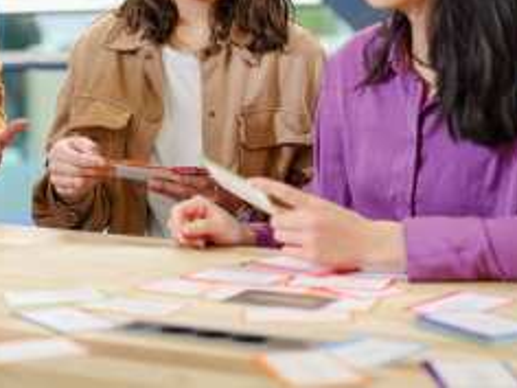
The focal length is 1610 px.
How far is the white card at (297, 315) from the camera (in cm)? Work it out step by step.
Opposite edges: (243, 315), (350, 315)
Actual size ≈ 13.9 cm
Size in the image = 350 − 243 = 107 px
Depth = focal length × actual size / size in the image = 1610 × 13.9 / 107 = 209.1 cm
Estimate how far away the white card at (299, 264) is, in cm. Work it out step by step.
Opposite edges: (261, 258), (329, 275)
Actual size ≈ 10.5 cm
Size in the image = √((329 − 261)² + (275 − 258)²) = 70 px
Depth = focal length × actual size / size in the image = 1610 × 10.5 / 70 = 241.5 cm
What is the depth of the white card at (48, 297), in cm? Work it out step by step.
Opposite edges: (4, 299), (104, 295)
Actual size ≈ 13.9 cm
Size in the image = √((104 − 4)² + (299 − 295)²) = 100 px
Depth = focal length × actual size / size in the image = 1610 × 13.9 / 100 = 223.8 cm
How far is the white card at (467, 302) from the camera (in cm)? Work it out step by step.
Opposite edges: (420, 304), (509, 301)
Actual size ≈ 11.7 cm
Size in the image = √((509 − 420)² + (304 − 301)²) = 89 px
Depth = focal length × actual size / size in the image = 1610 × 11.7 / 89 = 211.7 cm
